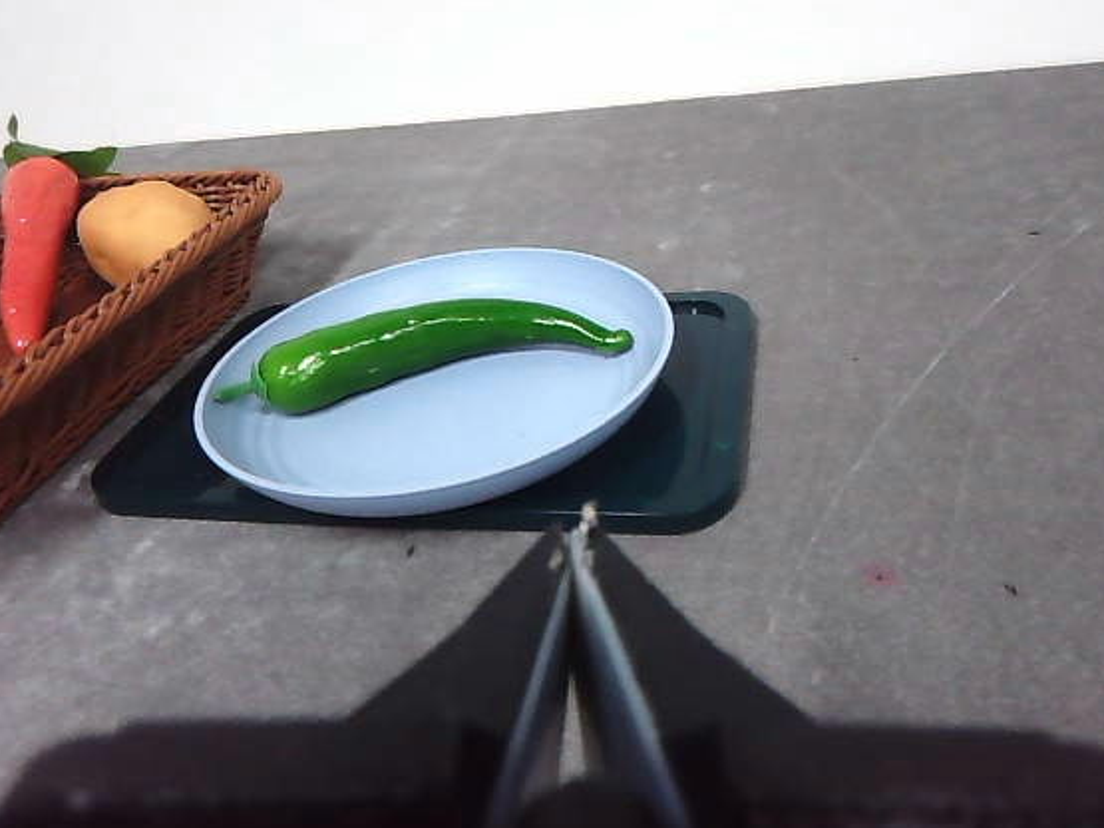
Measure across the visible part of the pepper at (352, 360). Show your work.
Actual span ≈ 15.9 cm
Edges: (219, 386), (585, 316)
Span in pixels = √((585 − 219)² + (386 − 316)²) = 373 px
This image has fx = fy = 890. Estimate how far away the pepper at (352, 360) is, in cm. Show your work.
Depth = focal length × actual span ÷ span in pixels = 890 × 15.9 ÷ 373 = 37.9 cm
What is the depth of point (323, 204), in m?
0.636
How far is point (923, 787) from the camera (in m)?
0.053
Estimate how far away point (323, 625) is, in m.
0.295
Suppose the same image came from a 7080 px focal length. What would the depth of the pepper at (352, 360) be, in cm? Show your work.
Depth = focal length × actual span ÷ span in pixels = 7080 × 15.9 ÷ 373 = 301.8 cm
